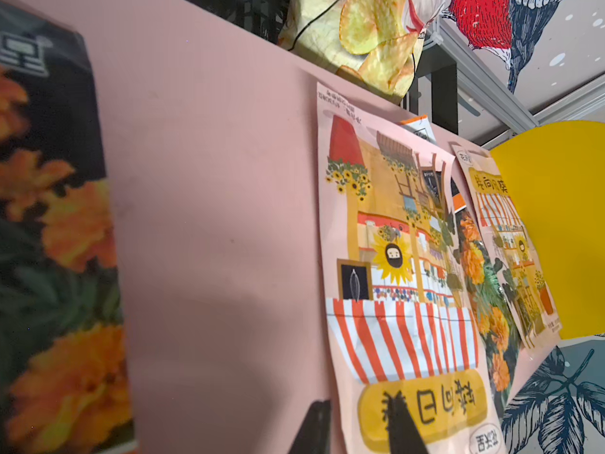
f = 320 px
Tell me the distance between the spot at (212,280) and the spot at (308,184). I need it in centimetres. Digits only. 5.9
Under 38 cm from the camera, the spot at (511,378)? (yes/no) yes
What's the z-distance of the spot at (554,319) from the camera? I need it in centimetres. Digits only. 27.3
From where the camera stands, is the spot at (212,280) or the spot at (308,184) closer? spot at (212,280)
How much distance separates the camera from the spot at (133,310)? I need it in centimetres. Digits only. 9.1
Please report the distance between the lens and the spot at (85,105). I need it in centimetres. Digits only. 9.8
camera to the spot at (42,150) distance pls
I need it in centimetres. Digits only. 8.9
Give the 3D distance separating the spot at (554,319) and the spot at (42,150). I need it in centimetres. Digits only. 36.5
